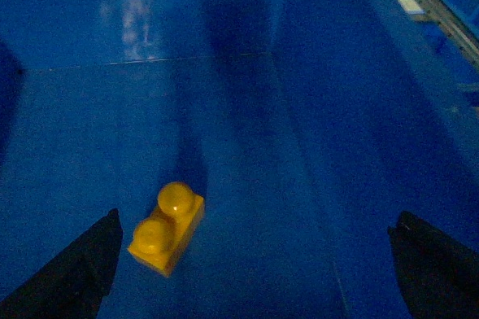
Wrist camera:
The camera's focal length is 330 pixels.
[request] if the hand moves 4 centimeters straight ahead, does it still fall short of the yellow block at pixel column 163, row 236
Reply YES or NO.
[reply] YES
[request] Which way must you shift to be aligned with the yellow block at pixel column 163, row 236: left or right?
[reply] Left
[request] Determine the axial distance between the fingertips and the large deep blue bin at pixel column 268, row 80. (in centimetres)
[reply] Approximately 29.6 centimeters
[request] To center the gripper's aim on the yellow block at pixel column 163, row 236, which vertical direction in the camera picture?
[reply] Down
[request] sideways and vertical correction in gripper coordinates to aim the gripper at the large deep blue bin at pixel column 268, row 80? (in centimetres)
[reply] Right 4.4 centimeters / down 4.9 centimeters
